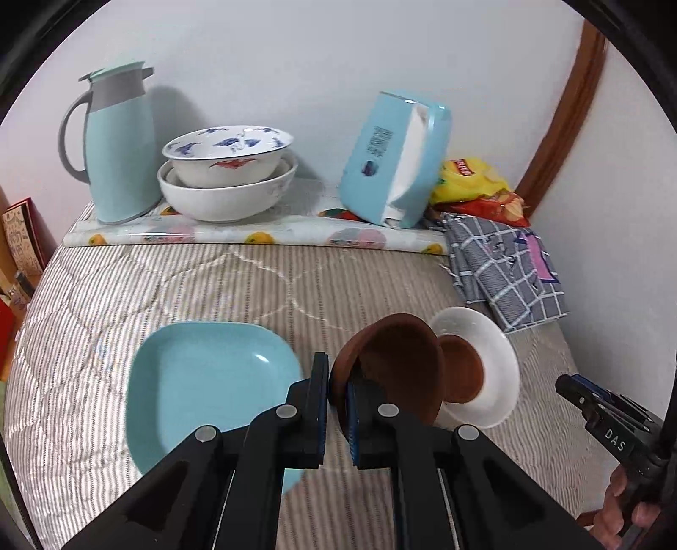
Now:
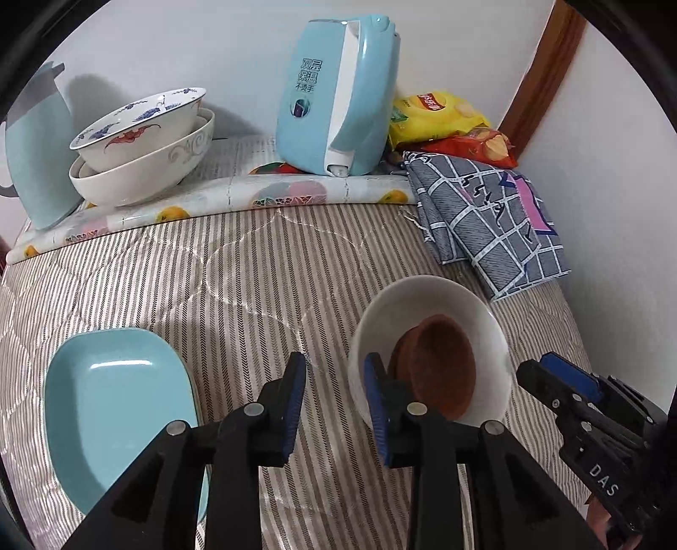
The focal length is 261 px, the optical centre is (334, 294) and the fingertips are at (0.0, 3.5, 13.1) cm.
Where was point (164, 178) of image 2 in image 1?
[258, 207]
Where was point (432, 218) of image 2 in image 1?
[461, 268]
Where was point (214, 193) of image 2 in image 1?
[299, 228]
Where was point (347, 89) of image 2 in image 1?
[411, 160]
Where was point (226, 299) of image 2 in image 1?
[311, 314]
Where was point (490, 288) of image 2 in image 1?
[502, 322]
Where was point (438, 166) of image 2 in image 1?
[469, 227]
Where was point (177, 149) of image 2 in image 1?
[274, 185]
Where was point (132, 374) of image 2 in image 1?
[228, 362]
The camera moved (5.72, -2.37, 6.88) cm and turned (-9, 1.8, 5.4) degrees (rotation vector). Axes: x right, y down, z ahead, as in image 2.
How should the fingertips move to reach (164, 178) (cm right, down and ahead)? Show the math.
Same point in image 1: (258, 207)
Lens distortion: too large to triangulate
Depth: about 20.3 cm
Right of the camera: about -17.2 cm
Down from the camera: about -11.7 cm
From the fingertips = (right, down, depth) - fingertips = (-17.2, -11.7, 20.3) - (0.0, 3.5, 13.1) = (-17.2, -15.2, 7.2) cm
Is that point where the fingertips would close? no
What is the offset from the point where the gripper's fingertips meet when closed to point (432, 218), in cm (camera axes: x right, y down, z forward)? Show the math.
Same point in image 1: (461, 268)
Lens distortion: too large to triangulate
Depth: about 26.2 cm
Right of the camera: about 10.7 cm
Down from the camera: about -8.2 cm
From the fingertips = (right, down, depth) - fingertips = (10.7, -8.2, 26.2) - (0.0, 3.5, 13.1) = (10.7, -11.7, 13.1) cm
Is that point where the fingertips would close? no
